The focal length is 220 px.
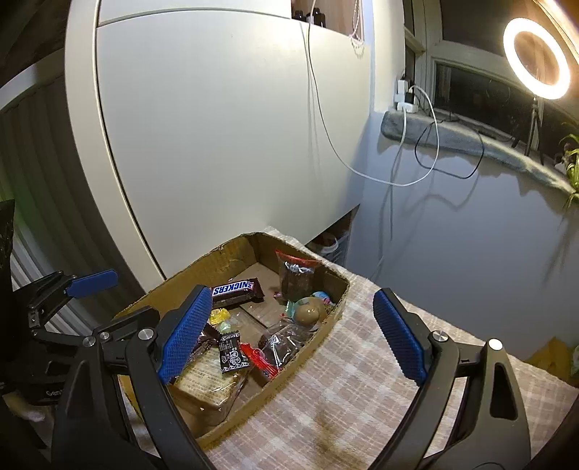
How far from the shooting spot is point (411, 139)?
0.501 meters

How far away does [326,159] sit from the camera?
497 millimetres

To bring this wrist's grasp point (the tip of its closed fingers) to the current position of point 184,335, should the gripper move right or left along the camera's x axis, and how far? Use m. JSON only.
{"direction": "left", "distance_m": 0.045}

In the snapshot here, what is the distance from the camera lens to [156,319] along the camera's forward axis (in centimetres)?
12.8

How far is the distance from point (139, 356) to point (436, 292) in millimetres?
827

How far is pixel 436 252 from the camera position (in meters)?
0.591

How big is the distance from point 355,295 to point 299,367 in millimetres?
126

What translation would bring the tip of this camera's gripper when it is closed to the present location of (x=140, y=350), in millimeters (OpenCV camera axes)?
(-55, 7, -72)

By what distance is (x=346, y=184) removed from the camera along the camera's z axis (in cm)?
61.1

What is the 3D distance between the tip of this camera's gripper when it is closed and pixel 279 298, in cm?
16.7

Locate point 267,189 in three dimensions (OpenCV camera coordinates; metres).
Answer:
(-0.041, -0.072, 0.404)

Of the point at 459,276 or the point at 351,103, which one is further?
the point at 459,276

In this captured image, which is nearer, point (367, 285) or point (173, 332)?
point (173, 332)

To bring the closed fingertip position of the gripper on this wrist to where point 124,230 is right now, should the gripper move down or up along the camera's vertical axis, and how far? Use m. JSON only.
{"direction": "up", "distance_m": 0.034}

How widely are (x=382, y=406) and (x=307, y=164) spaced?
438 mm

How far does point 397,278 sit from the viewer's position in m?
0.752

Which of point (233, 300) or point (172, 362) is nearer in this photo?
point (172, 362)

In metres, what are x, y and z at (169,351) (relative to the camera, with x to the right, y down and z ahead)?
(-0.044, 0.045, 0.063)

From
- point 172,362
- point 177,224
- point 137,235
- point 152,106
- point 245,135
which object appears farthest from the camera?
point 245,135

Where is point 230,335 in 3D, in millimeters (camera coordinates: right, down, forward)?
(-63, 112, 208)

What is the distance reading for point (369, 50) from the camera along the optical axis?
1.426 ft

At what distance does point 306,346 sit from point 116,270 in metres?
0.392

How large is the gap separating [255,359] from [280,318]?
0.074 m

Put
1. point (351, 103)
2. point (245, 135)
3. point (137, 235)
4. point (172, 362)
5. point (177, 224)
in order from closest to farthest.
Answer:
point (172, 362), point (137, 235), point (177, 224), point (245, 135), point (351, 103)

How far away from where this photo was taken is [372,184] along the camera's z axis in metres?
0.673

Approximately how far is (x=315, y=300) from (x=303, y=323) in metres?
0.031

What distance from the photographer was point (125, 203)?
0.220m
